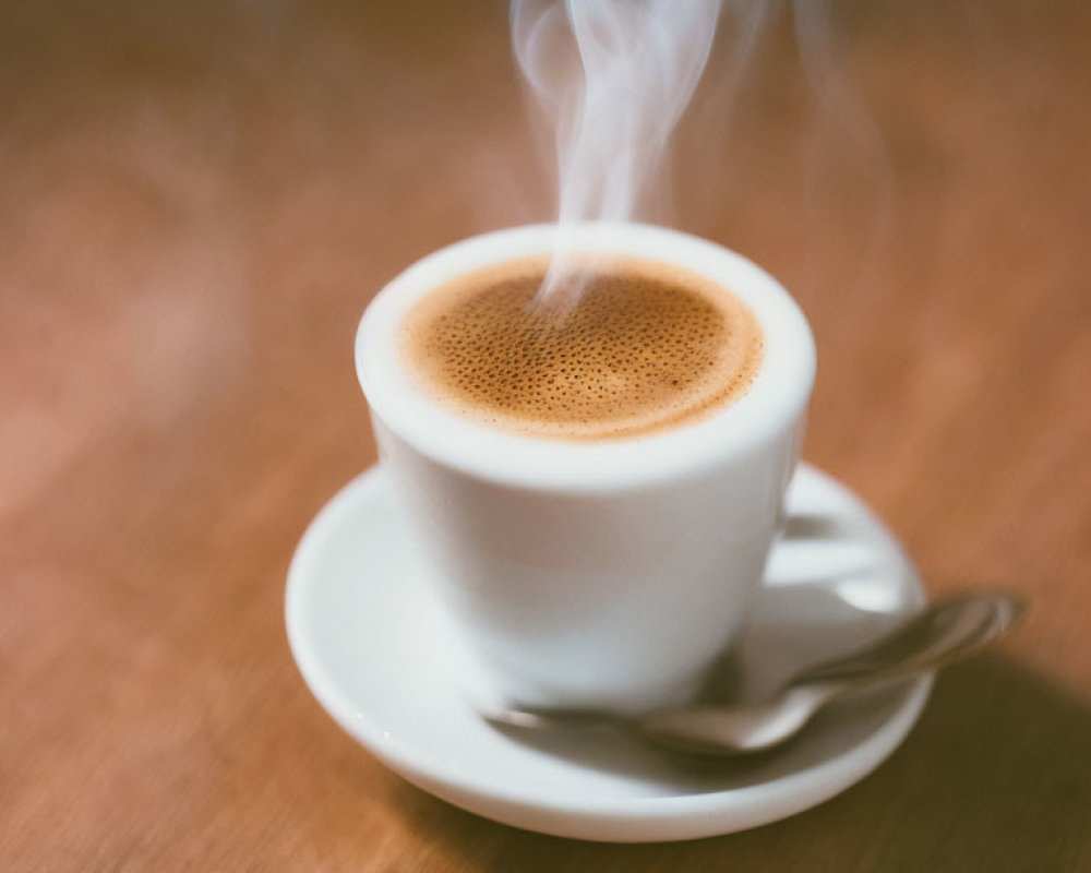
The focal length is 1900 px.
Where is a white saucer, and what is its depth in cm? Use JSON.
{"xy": [600, 767], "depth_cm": 32.1}
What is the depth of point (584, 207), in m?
0.374
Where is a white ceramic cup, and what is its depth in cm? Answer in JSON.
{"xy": [598, 509], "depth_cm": 29.7}
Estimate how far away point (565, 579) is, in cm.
30.8
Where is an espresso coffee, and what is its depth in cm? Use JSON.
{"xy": [584, 349], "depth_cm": 32.9}
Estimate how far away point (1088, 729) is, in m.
0.331
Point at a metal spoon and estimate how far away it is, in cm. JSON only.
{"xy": [810, 688], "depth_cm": 31.4}
